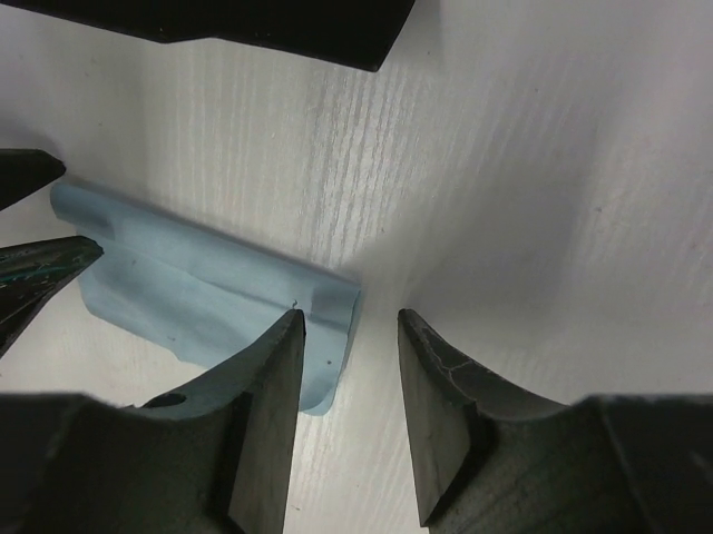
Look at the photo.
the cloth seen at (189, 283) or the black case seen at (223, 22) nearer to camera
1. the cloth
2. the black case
2.
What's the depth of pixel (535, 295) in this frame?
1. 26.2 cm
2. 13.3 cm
2.
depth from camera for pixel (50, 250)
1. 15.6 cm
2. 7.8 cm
1.
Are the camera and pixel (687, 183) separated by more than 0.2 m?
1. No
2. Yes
1.
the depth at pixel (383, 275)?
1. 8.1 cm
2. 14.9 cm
2.
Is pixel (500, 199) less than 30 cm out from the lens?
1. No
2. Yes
2.
